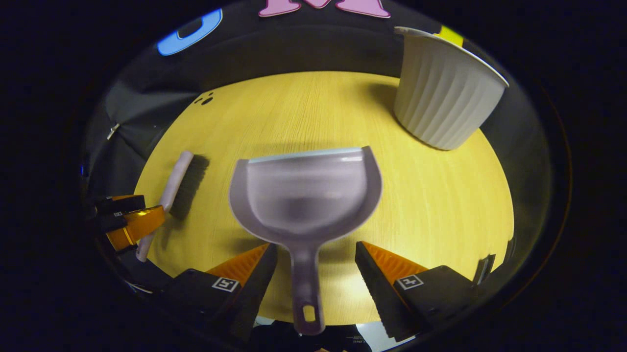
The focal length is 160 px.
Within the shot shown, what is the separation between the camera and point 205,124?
0.29 meters

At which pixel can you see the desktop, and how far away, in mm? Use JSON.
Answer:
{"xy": [441, 205], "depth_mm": 176}

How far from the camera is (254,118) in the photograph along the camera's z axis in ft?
0.91

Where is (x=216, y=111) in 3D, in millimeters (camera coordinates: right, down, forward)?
(-255, -203, 312)

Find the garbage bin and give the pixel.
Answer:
(443, 93)

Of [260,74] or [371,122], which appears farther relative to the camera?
[260,74]

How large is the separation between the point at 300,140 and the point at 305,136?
0.037 ft

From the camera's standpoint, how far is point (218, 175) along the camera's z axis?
0.23 metres

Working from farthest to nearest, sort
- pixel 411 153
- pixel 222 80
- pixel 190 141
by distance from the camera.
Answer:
pixel 222 80, pixel 190 141, pixel 411 153

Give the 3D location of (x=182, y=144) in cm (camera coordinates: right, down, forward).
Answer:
(-32.3, -9.8, 27.5)

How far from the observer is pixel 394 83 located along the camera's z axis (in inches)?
12.36

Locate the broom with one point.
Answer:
(183,183)

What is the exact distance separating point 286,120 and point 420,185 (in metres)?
0.26

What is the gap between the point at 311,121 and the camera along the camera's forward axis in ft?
0.84

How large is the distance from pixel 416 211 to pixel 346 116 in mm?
213

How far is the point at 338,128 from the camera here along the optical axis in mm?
246

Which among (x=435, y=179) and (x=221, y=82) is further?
(x=221, y=82)

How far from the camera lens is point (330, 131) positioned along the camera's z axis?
244 mm

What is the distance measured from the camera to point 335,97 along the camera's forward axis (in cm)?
28.8

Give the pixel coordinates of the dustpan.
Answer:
[306, 193]

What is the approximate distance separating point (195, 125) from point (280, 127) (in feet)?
0.86
